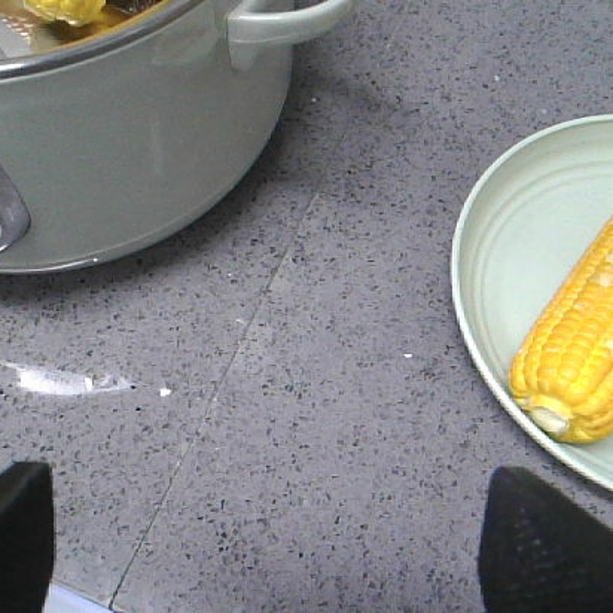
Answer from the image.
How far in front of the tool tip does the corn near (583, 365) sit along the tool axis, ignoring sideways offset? 157 millimeters.
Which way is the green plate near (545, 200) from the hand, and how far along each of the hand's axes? Right 131 millimeters / up 4 millimeters / forward 258 millimeters.
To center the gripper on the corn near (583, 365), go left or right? Right.
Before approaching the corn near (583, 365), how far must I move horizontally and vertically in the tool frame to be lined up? Right 117 millimeters / down 41 millimeters.
